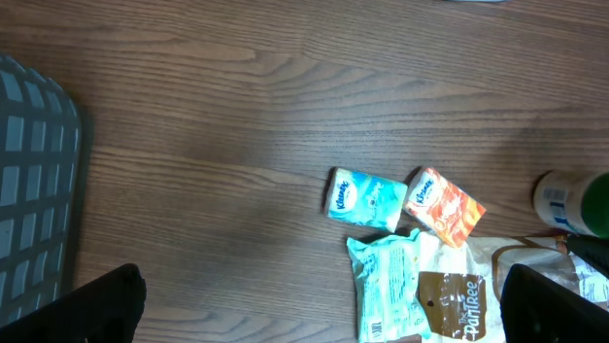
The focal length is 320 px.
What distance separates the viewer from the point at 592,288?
33.2cm

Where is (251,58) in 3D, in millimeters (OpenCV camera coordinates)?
(-56, -119, 333)

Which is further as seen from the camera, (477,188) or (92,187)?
(477,188)

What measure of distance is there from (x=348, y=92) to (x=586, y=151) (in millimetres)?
287

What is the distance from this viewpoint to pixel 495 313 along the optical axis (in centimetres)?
33.8

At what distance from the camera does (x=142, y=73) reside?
326mm

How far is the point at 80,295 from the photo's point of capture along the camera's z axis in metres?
0.070

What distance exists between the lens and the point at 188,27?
0.327 m

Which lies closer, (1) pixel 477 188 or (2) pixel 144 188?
(2) pixel 144 188

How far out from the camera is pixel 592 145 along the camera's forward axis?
0.362 metres

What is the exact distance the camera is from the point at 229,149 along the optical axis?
334 millimetres

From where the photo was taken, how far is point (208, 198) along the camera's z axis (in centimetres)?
33.5

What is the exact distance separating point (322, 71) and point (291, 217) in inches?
6.30

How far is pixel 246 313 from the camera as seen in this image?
0.343m

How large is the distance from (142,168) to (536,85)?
1.458 ft

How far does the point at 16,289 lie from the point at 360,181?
0.289 m

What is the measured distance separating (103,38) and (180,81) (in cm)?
8.8

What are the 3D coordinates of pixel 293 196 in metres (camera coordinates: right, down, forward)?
(-0.011, 0.027, 0.341)

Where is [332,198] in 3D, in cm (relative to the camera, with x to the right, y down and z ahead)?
(2.9, 2.8, 32.0)

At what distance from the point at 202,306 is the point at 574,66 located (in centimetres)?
49.7

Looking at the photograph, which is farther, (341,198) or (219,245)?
(219,245)
